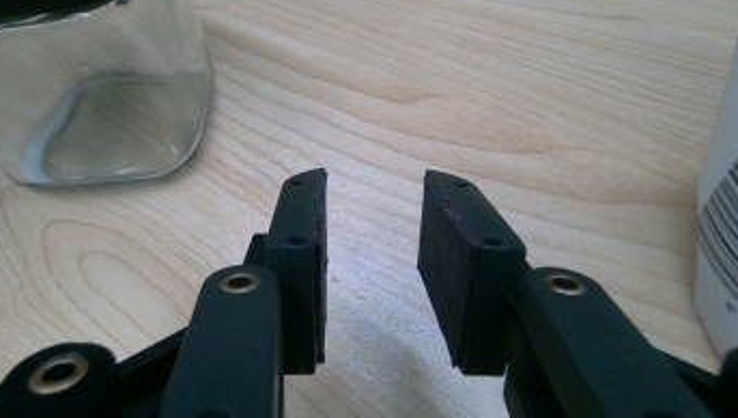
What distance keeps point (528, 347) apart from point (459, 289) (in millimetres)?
14

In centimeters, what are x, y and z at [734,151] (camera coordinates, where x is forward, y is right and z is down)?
(11.6, 8.7, -1.4)

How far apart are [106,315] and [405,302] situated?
86mm

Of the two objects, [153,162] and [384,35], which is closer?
[153,162]

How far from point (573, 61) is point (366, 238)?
0.405ft

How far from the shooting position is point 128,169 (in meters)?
0.160

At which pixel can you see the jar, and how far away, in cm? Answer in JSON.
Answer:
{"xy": [87, 98], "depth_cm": 13.6}

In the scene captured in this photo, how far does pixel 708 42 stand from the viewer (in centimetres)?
20.5

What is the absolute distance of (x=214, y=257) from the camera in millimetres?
142

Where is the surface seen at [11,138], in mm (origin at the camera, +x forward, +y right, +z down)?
(138, -113, -22)

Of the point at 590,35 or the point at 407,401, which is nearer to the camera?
the point at 407,401

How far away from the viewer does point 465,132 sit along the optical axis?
174 millimetres

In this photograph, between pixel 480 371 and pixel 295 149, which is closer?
pixel 480 371

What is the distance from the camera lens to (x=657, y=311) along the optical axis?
0.429 ft

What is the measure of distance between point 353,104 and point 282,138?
0.032 metres

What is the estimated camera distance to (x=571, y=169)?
0.162 metres

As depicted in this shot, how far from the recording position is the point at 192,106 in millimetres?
169

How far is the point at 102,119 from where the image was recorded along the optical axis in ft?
0.469
